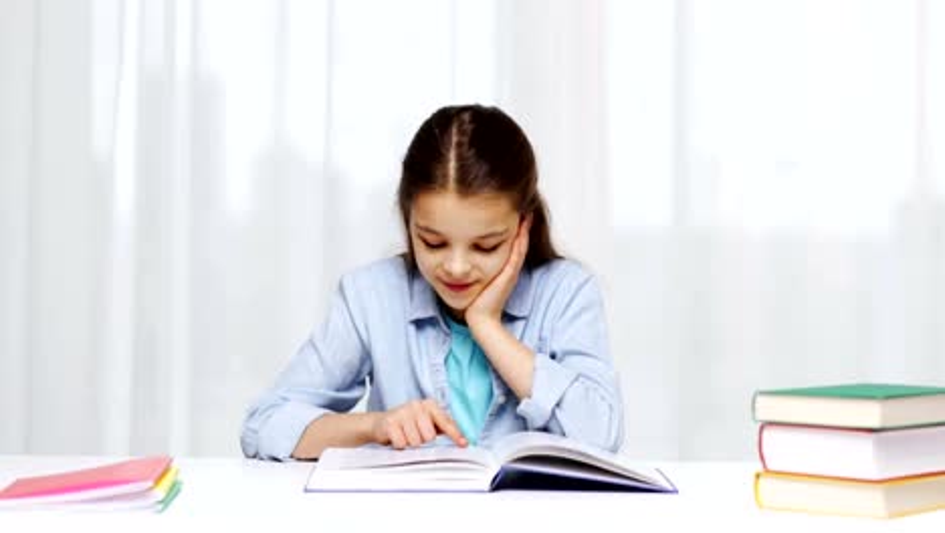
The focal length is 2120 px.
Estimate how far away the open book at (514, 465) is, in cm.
219.0
